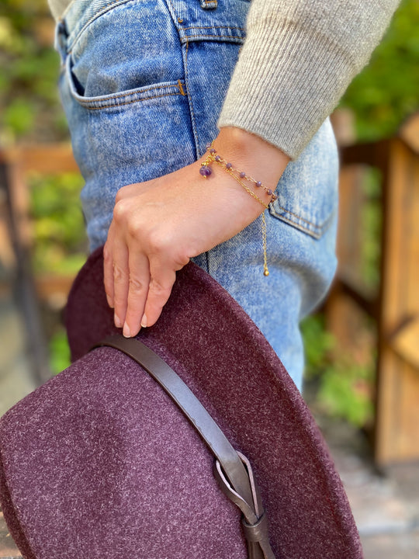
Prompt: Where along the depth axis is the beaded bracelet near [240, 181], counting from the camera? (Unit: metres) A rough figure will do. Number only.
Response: 0.59

